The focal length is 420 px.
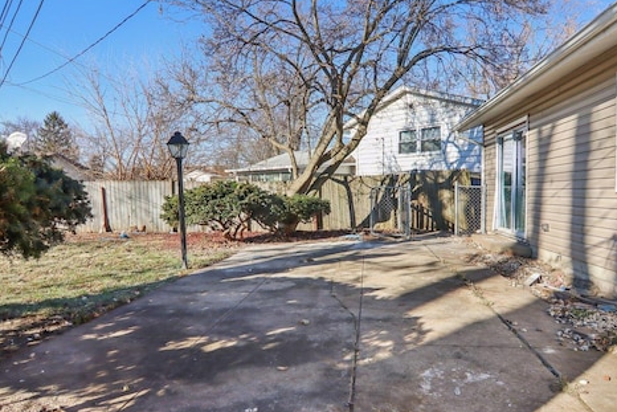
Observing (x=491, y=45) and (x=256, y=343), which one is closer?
(x=256, y=343)

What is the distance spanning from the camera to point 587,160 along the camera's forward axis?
16.4 ft

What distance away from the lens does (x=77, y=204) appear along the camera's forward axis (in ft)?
10.5

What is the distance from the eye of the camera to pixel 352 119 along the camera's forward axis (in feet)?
41.7

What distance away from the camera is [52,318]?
14.3ft

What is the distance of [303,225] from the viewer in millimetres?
12807

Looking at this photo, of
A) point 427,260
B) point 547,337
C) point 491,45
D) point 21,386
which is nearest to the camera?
point 21,386

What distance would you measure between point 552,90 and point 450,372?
487cm

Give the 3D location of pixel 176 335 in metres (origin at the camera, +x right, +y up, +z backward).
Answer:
(-1.17, -1.15, -3.77)

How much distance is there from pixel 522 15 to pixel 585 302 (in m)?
7.42

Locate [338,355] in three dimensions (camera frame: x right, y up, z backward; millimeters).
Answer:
(228, -1133, -3200)

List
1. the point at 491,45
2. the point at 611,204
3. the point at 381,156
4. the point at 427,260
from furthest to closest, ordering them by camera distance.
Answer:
the point at 381,156
the point at 491,45
the point at 427,260
the point at 611,204

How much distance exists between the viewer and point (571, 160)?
17.8 feet

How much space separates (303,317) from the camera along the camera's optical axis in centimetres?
415

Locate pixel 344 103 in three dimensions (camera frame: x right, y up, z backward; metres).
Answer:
(0.95, 2.66, -10.89)

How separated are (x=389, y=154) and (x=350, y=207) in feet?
12.2

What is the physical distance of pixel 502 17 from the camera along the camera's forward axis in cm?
924

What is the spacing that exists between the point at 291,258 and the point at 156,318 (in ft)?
11.8

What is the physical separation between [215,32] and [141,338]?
809cm

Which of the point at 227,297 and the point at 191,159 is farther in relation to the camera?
the point at 191,159

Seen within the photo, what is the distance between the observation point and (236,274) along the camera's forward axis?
251 inches

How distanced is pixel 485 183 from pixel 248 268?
19.1 feet
